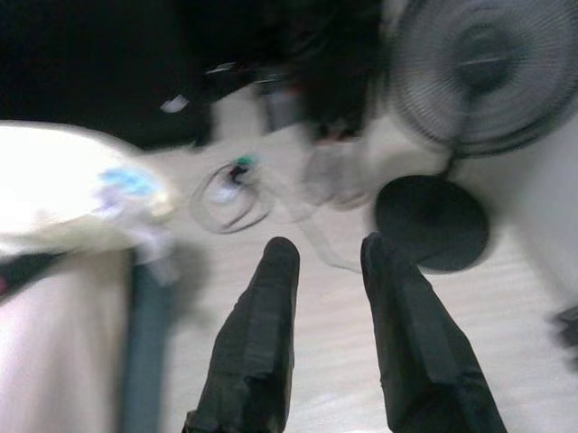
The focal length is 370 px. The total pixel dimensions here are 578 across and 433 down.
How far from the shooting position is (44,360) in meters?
0.403

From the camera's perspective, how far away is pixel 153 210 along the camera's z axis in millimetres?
529

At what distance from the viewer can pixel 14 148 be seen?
51.2cm

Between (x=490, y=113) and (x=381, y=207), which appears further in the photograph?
(x=381, y=207)

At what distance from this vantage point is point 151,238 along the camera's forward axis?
49.7 centimetres

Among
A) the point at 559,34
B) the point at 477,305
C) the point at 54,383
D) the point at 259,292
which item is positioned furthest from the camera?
the point at 477,305

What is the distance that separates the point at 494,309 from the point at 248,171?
2.470 ft

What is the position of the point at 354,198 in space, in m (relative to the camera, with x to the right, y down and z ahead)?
(0.180, -0.053, 1.045)

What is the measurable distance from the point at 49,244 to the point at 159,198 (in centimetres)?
18.2

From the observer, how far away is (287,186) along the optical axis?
43.69 inches

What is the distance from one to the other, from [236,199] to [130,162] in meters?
0.511

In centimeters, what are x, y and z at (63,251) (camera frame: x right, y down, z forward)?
(-25.7, 3.9, 41.4)

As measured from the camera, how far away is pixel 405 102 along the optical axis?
695 mm

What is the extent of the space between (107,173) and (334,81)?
64.7 cm

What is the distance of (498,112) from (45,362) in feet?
2.600

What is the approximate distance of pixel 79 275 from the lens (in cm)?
48.1

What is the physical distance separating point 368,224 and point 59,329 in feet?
2.509

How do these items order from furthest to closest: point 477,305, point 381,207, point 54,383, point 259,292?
1. point 381,207
2. point 477,305
3. point 54,383
4. point 259,292

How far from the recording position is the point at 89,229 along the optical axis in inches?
16.52

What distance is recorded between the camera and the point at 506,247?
0.930 m

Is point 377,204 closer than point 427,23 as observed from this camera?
No

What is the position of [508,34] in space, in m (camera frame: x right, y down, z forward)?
(0.368, -0.307, 0.614)

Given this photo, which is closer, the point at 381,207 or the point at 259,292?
the point at 259,292
